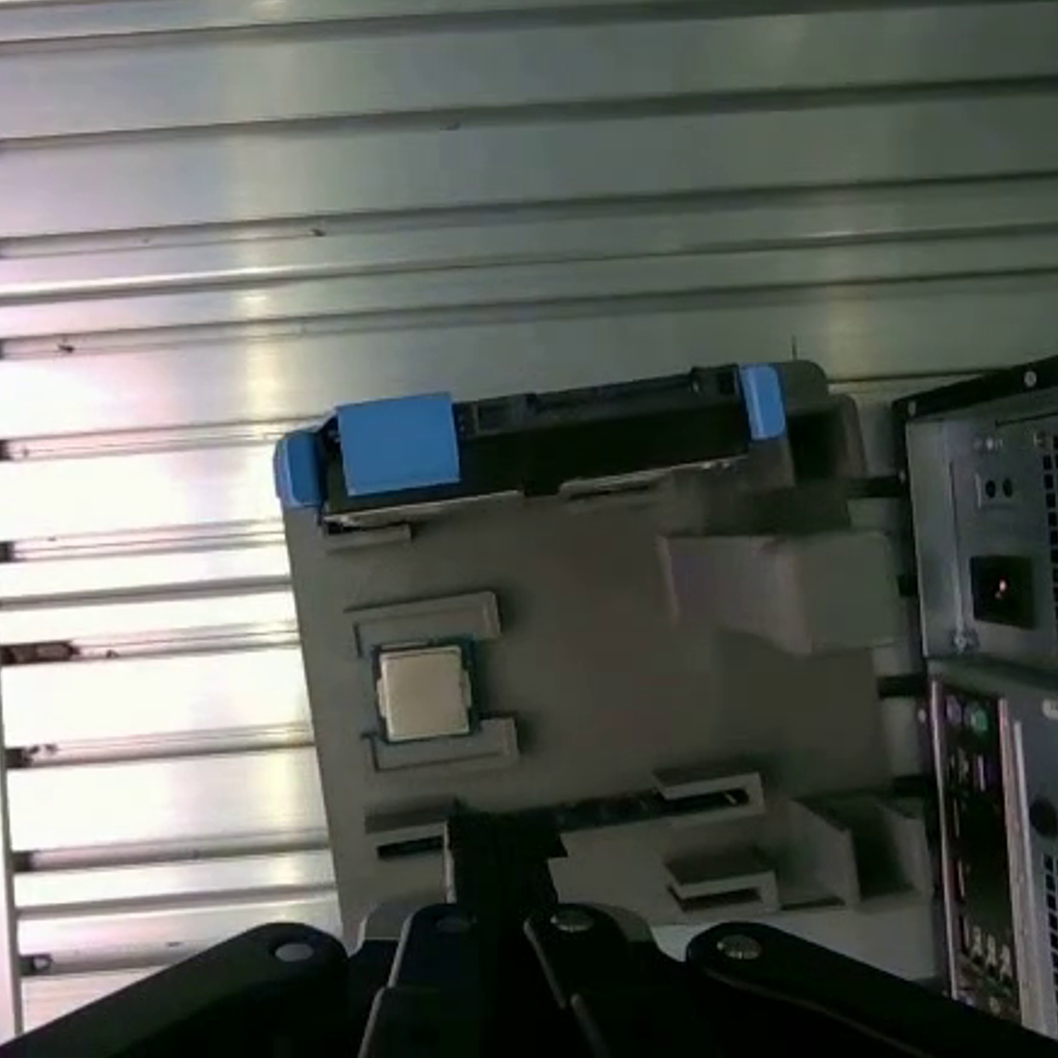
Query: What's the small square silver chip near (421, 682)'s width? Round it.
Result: ~3 centimetres
